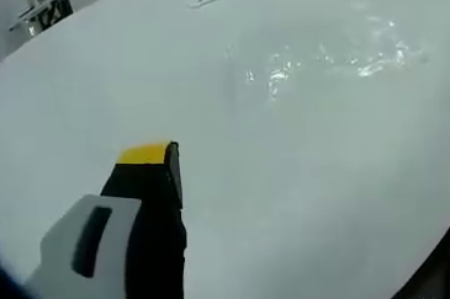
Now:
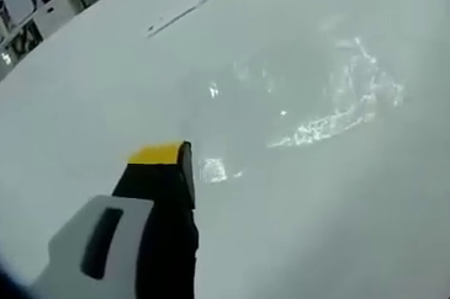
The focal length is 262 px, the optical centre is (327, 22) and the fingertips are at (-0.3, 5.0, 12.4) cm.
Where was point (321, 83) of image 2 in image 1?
[347, 56]
